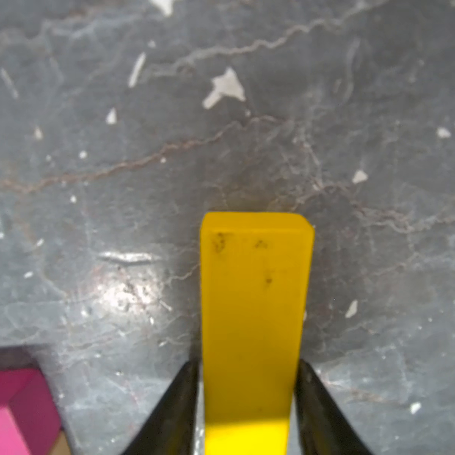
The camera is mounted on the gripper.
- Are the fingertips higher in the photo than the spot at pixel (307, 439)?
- yes
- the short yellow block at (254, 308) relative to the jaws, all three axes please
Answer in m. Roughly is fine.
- right 0.00 m; up 0.04 m; back 0.01 m
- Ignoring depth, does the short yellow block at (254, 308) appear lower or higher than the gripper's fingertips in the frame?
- higher
